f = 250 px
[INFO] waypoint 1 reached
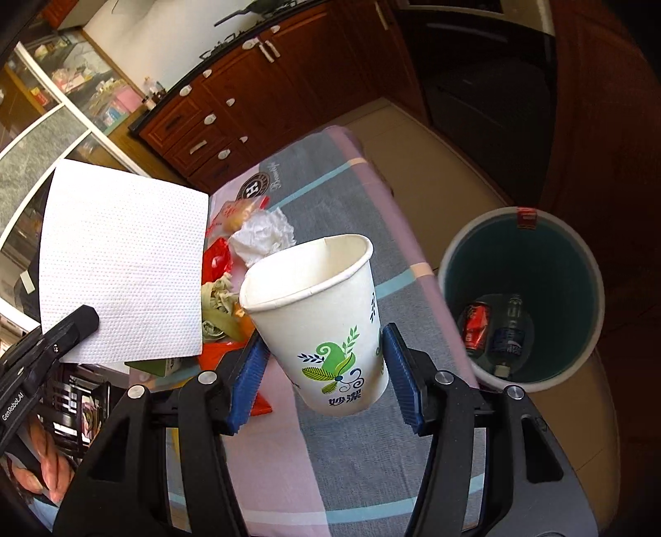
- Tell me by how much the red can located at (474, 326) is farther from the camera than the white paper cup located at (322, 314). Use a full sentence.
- Relative to the white paper cup located at (322, 314), the red can located at (474, 326) is further back by 0.302 m.
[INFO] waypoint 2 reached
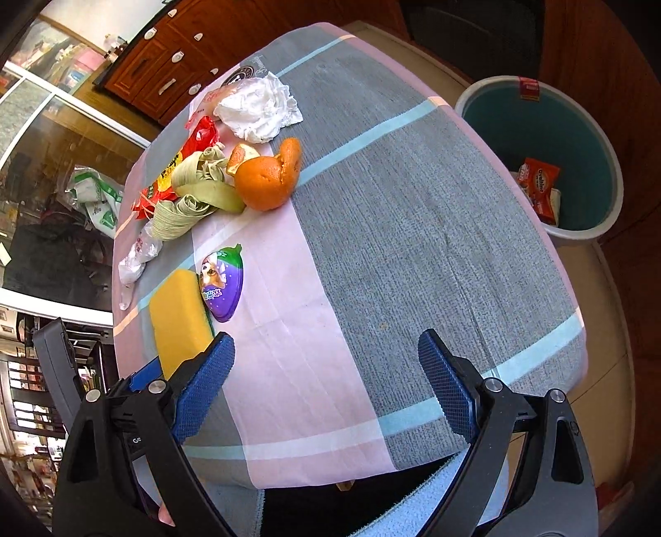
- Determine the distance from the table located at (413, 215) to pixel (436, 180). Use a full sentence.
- The estimated distance from pixel (436, 180) to the table located at (413, 215) is 0.033 m.
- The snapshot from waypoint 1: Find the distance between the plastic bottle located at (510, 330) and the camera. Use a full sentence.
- The depth of the plastic bottle located at (510, 330) is 0.353 m.
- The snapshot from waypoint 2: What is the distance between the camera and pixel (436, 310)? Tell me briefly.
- Pixel (436, 310) has a depth from the camera of 0.149 m.
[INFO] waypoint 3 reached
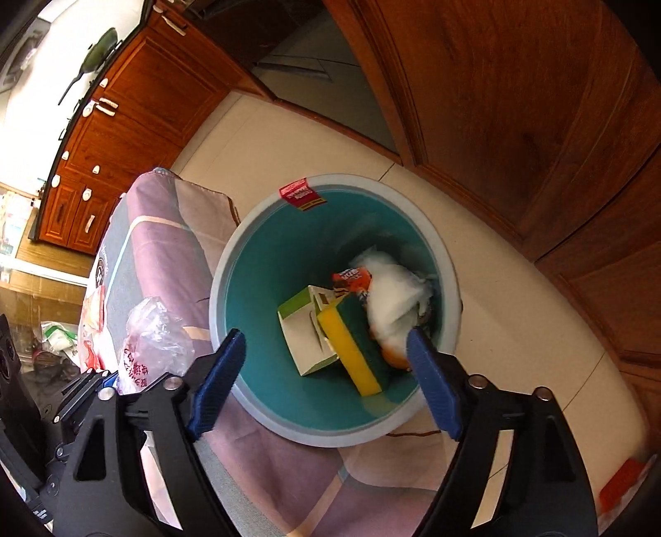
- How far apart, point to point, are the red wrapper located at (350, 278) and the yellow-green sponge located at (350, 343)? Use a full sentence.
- The 3D distance between the red wrapper located at (350, 278) and the yellow-green sponge located at (350, 343) comes to 0.084 m.
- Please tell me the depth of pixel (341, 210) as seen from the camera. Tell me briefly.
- Pixel (341, 210) has a depth from the camera of 0.247 m.
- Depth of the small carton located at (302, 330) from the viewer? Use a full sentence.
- The distance from the camera to the small carton located at (302, 330) is 0.297 m.
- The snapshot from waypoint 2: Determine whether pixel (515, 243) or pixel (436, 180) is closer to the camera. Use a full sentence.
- Of pixel (515, 243) and pixel (436, 180), the camera is closer to pixel (515, 243).
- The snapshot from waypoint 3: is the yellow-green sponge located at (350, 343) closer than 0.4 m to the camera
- Yes
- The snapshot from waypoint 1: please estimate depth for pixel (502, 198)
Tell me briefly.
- The camera is separated from pixel (502, 198) by 0.635 m.
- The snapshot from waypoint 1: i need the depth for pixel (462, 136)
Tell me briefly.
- The camera sees pixel (462, 136) at a depth of 0.690 m.
